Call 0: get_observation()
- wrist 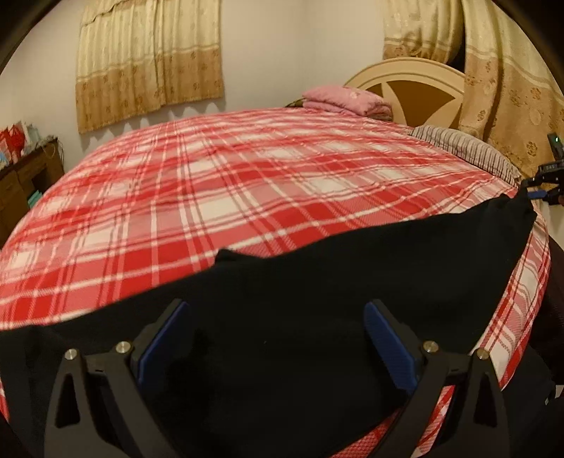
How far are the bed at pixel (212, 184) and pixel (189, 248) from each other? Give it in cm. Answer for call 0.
14.8
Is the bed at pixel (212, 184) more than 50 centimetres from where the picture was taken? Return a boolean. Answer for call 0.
false
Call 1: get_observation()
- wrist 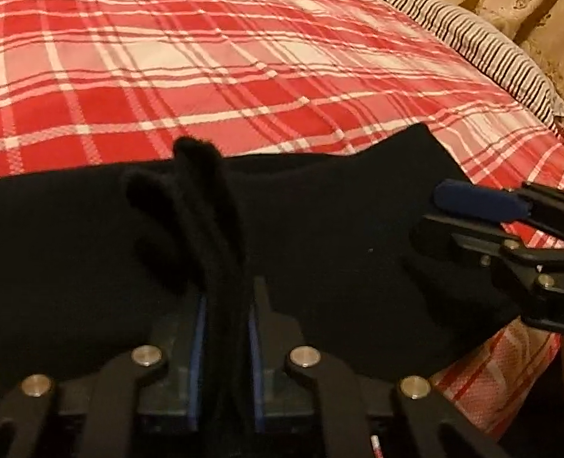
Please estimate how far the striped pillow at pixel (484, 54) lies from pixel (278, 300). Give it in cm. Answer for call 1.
95.2
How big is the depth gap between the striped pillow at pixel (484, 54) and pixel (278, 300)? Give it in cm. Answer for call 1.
61.9
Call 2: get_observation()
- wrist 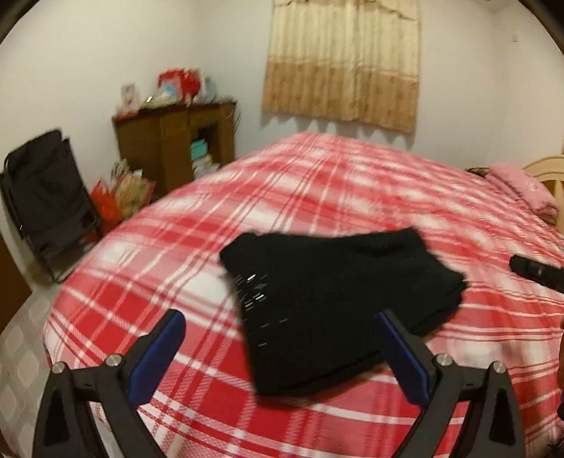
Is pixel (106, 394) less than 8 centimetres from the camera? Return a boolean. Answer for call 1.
true
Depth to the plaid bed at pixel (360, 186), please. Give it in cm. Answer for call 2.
59.0
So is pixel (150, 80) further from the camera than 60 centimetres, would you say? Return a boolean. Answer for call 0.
true
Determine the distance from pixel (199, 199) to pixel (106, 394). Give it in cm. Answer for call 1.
7.4
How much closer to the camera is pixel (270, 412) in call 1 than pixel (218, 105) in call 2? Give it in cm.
193.7
